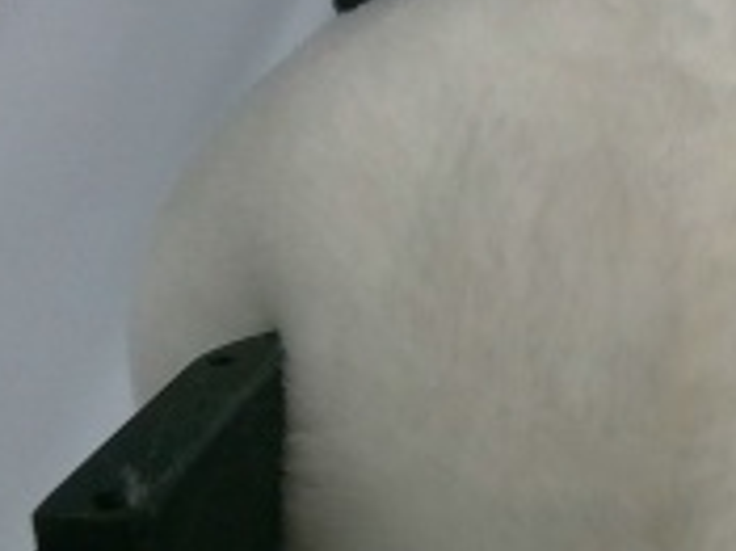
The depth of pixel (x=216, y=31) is 26 cm.
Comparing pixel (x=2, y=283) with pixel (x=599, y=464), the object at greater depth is pixel (x=2, y=283).
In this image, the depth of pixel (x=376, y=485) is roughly 8 cm.
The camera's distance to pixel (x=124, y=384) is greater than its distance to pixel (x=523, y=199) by 13 cm.
